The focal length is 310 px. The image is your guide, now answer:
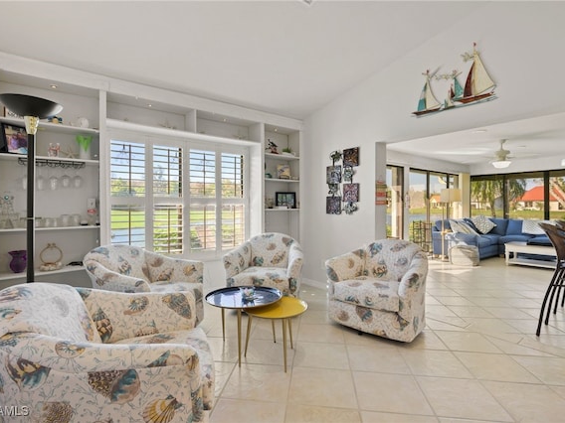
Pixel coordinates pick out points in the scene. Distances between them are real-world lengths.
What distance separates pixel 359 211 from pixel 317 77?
1.81m

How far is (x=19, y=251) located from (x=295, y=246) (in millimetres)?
2823

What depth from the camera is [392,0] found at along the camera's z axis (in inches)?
109

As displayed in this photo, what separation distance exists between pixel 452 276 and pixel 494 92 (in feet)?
12.2

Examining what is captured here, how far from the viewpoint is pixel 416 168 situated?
7429 millimetres

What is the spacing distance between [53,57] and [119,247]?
1874 mm

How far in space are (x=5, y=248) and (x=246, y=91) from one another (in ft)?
9.99

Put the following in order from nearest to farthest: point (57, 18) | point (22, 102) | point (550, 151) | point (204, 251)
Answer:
point (22, 102)
point (57, 18)
point (204, 251)
point (550, 151)

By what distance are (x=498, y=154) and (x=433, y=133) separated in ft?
12.7

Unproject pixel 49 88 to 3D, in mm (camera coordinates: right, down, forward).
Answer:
(-2383, -1255, 3119)

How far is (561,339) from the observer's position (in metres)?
2.93

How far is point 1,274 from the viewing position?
9.00 ft

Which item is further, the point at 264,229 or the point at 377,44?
the point at 264,229

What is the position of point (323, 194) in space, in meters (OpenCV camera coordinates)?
(0.63, -0.27, 4.72)

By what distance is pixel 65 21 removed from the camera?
2458mm

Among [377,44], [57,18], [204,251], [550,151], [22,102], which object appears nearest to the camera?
[22,102]

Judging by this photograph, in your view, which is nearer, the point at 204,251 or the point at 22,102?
the point at 22,102

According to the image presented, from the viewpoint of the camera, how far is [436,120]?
133 inches

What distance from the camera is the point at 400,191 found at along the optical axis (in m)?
7.04

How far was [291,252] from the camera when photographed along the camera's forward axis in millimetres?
3836

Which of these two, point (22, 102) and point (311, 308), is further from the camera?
point (311, 308)

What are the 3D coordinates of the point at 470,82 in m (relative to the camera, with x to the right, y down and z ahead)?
(1.85, -1.27, 3.07)

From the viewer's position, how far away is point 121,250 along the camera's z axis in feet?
10.1
